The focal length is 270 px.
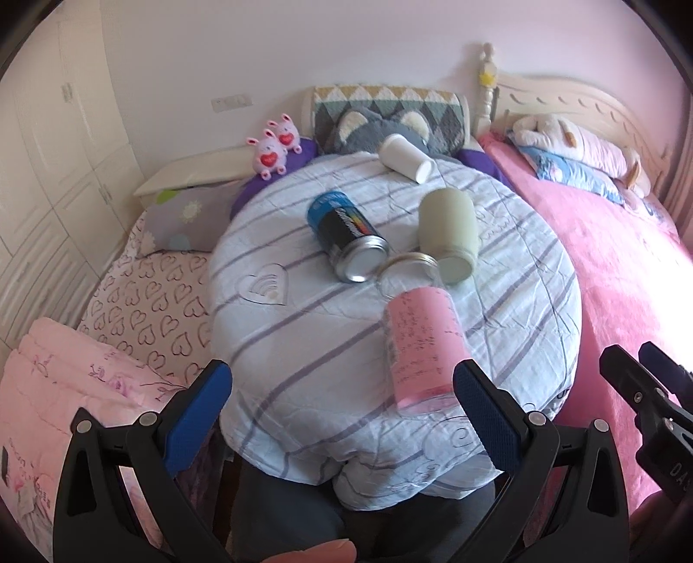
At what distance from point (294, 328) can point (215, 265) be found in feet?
0.547

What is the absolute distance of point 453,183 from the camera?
450 mm

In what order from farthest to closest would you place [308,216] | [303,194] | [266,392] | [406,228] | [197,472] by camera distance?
1. [197,472]
2. [303,194]
3. [406,228]
4. [308,216]
5. [266,392]

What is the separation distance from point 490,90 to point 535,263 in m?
1.118

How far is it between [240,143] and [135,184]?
945 millimetres

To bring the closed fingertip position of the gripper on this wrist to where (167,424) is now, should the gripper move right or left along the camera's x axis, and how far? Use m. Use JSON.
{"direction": "left", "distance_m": 0.054}

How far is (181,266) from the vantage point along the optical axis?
975 millimetres

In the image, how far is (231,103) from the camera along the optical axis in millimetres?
1125

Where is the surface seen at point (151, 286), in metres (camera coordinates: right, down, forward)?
(-0.795, 0.006, 0.918)

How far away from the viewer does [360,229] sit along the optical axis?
271 mm

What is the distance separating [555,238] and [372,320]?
14.28 inches

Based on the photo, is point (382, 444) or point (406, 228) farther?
point (406, 228)

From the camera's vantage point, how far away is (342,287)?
0.982ft

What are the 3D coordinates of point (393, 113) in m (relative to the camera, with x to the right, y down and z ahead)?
(0.218, -0.715, 0.931)

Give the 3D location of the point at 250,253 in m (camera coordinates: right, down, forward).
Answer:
(-0.121, -0.043, 0.347)

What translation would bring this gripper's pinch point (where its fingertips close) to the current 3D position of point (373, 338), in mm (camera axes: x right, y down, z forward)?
(32, 17, 125)

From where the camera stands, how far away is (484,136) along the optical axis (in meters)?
1.027

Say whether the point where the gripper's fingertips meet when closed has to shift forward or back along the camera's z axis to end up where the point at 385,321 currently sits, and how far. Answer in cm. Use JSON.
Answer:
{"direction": "forward", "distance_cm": 9.4}

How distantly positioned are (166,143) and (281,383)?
1.854 m

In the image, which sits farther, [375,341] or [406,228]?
[406,228]

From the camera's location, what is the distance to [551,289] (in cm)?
27.2

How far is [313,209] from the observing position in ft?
1.057

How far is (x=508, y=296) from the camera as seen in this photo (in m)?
0.272

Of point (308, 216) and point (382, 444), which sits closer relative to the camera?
point (382, 444)

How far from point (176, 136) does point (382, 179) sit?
1.579 metres

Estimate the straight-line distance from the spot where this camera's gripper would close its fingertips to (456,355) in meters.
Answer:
0.094

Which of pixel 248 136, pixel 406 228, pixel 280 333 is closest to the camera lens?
pixel 280 333
